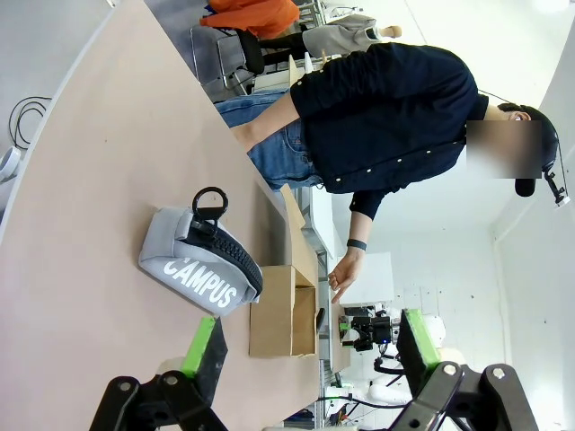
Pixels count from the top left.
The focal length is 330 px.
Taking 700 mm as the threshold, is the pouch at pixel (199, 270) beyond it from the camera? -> no
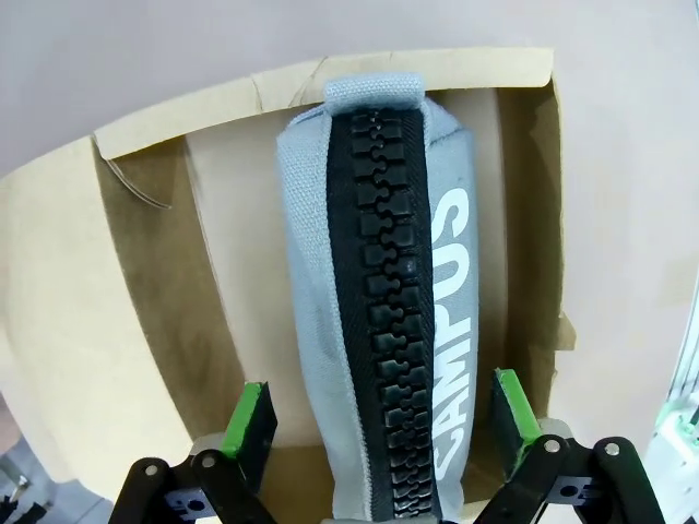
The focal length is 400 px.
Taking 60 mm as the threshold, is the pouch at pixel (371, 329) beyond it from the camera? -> yes
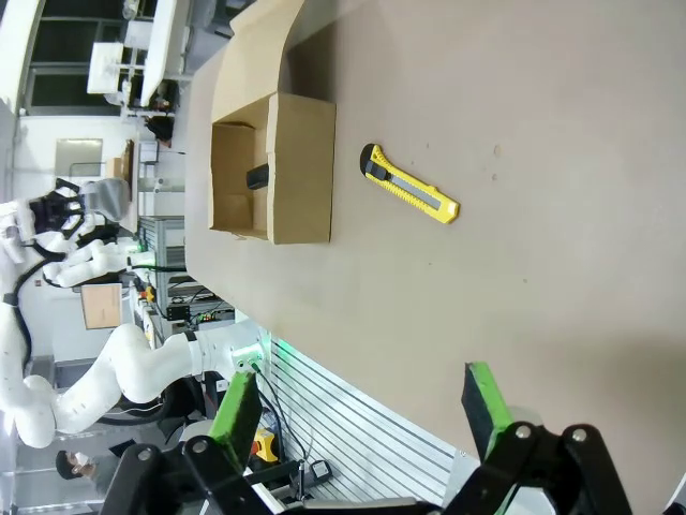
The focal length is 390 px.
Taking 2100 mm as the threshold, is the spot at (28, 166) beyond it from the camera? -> yes
